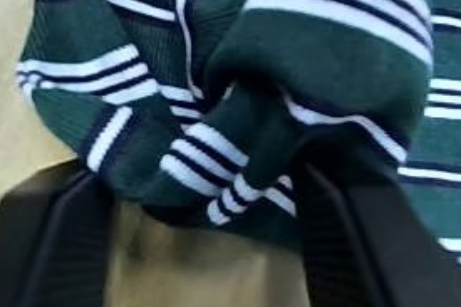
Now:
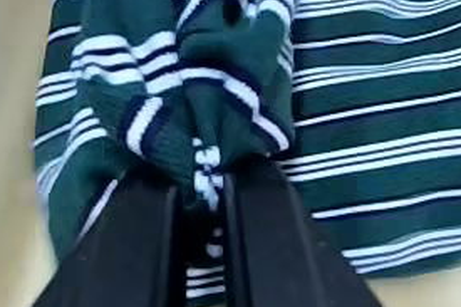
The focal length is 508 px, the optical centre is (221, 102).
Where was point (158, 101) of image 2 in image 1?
moved
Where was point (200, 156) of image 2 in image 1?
moved
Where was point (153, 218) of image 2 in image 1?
on the gripper
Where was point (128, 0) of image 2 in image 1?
moved
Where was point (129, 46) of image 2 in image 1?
moved
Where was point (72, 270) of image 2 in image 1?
on the gripper
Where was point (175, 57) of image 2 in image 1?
moved
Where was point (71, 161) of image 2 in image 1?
on the gripper
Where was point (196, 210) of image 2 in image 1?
on the gripper
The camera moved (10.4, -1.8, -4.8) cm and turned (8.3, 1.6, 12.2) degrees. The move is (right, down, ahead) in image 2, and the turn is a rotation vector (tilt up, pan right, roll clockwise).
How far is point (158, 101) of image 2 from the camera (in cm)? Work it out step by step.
Same point in image 1: it moved, so can't triangulate
Estimated depth ≈ 8.9 cm
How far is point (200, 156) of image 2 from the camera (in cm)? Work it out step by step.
Same point in image 1: it moved, so can't triangulate
Estimated depth ≈ 8.5 cm
